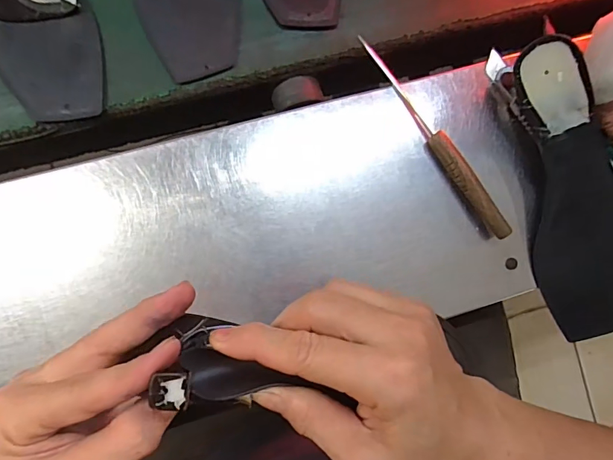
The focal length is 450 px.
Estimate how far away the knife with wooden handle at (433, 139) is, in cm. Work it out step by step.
Opposite edges: (359, 35), (500, 239)
True span: about 19.9 cm
Apparent span = sqrt((500 - 359)^2 + (239 - 35)^2) = 248 px
Distance = focal length * true span / apparent span = 450 * 19.9 / 248 = 36.1 cm
